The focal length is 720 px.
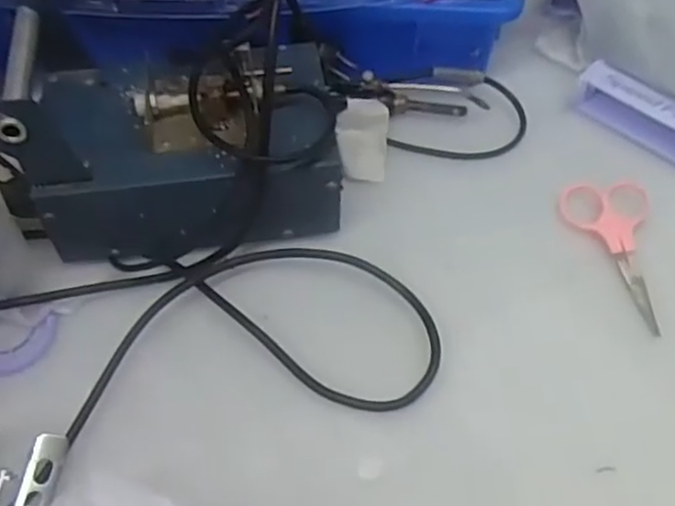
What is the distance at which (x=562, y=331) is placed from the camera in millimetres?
429

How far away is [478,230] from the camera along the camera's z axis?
0.49 m

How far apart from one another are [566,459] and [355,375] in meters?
0.12

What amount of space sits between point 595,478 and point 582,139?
9.85 inches

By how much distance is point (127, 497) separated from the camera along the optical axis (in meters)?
0.32

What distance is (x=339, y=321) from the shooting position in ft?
1.39

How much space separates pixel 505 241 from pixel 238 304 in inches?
7.04

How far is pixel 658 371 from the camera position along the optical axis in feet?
1.34

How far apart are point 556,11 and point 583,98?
4.25 inches

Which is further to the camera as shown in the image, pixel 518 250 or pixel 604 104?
pixel 604 104

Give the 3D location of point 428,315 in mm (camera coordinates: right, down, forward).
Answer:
(53, 37, 424)

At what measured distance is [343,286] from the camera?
0.44m

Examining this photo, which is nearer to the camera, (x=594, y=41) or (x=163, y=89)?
(x=163, y=89)

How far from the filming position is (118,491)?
31.6 cm

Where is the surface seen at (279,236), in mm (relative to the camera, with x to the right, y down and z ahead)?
(-37, -10, 455)

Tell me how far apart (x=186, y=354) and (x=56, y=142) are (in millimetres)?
138

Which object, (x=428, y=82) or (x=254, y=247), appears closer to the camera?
(x=254, y=247)

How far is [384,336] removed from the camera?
41.8 cm

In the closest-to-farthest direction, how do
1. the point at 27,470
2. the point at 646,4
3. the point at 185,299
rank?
the point at 27,470 → the point at 185,299 → the point at 646,4

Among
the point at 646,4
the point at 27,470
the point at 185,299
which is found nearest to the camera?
the point at 27,470

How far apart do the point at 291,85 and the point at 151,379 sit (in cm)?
19.2

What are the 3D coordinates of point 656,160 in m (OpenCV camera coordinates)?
(0.218, -0.063, 0.507)

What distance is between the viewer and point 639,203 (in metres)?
0.47
